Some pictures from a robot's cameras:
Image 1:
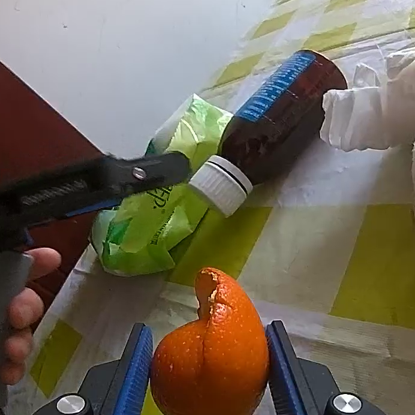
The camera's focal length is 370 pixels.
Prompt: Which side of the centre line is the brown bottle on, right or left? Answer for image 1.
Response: right

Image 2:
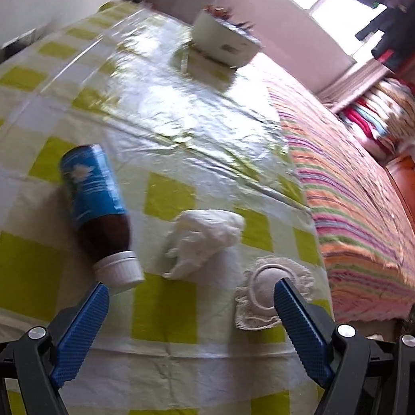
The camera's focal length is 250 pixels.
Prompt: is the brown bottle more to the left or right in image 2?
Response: left

